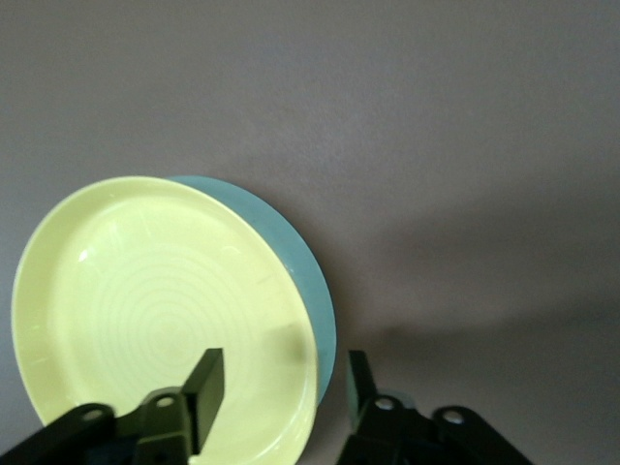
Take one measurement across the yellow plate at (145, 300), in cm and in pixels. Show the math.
Physical size: about 19.2 cm
Edge pixels: (16, 270), (334, 357)
Size in the image = sqrt((334 - 16)^2 + (357 - 270)^2) = 330 px
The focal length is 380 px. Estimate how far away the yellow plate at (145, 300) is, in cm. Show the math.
Depth = focal length * physical size / size in the image = 380 * 19.2 / 330 = 22.1 cm
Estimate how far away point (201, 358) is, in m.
0.146
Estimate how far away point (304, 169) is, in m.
0.206
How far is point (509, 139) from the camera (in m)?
0.177
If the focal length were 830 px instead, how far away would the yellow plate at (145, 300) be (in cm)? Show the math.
Depth = focal length * physical size / size in the image = 830 * 19.2 / 330 = 48.3 cm
